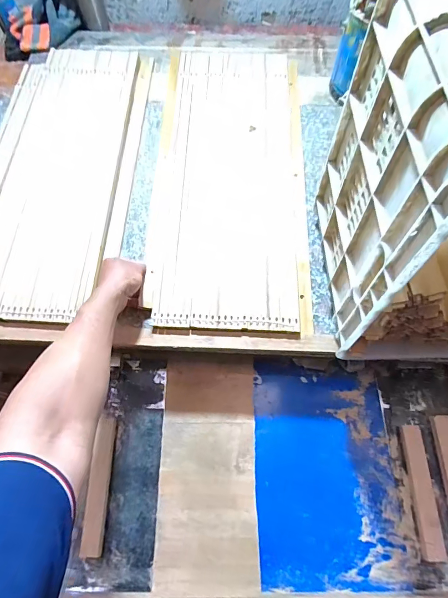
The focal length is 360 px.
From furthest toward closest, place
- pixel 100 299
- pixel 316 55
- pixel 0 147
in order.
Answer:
1. pixel 316 55
2. pixel 0 147
3. pixel 100 299

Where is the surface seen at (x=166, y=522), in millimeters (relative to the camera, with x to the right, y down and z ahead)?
(-95, 367, 583)

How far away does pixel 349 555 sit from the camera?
0.57 metres

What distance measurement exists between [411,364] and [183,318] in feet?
1.45

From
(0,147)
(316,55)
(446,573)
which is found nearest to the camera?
(446,573)

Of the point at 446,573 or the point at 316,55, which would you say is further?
the point at 316,55

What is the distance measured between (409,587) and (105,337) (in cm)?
60.5

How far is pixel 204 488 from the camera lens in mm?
607

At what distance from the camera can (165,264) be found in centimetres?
64.1

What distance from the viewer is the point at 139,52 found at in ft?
2.86

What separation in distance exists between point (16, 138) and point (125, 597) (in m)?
0.88

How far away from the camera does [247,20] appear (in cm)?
95.9

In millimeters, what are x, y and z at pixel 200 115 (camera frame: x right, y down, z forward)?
(-51, -404, 781)

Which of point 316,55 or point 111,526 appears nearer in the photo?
point 111,526

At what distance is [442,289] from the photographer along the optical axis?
445 mm

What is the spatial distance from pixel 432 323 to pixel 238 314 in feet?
0.94

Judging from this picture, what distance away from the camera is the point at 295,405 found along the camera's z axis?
2.176 feet

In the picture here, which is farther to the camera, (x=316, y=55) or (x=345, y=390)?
(x=316, y=55)

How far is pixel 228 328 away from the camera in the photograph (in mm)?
600

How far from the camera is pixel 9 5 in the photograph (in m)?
0.93

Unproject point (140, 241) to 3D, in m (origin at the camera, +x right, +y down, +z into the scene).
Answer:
(-0.163, -0.114, 0.696)

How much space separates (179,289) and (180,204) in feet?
0.60

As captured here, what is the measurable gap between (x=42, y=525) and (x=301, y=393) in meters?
0.51
